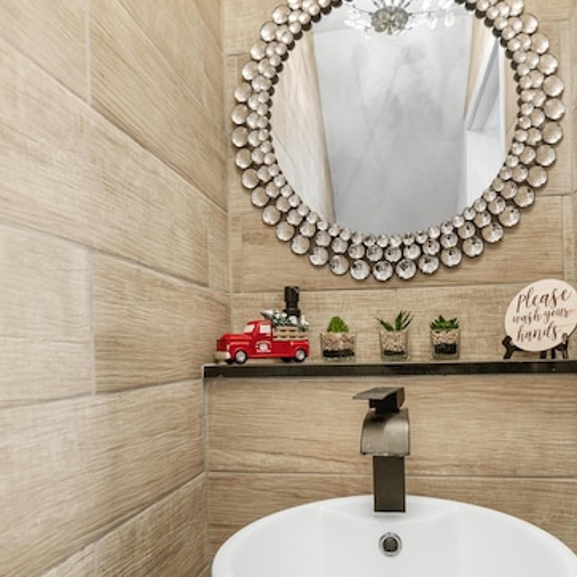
width of the decorative sign stand near column 542, row 319 in scene: 126 mm
width of the brushed nickel faucet near column 386, row 445 in scene: 71 mm
length of the brushed nickel faucet near column 386, row 445: 182 mm
est. length of the red toy truck near column 263, row 343: 177 mm
closest between the red toy truck near column 263, row 343 and the brushed nickel faucet near column 386, row 445: The brushed nickel faucet
the decorative sign stand near column 542, row 319 camera range: 1154 mm
